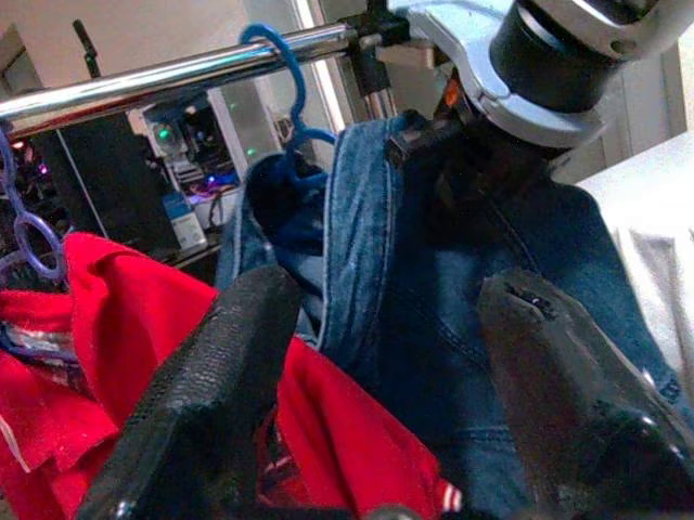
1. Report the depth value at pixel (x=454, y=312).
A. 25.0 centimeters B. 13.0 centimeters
A
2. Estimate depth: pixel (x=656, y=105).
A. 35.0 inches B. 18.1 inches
A
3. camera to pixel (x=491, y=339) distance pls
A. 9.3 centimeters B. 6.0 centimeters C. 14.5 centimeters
A
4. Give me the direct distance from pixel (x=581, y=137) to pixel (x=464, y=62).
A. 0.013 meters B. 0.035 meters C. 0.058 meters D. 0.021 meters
C
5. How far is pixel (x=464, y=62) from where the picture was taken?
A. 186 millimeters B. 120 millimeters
A
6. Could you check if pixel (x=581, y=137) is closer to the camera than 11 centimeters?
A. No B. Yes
A
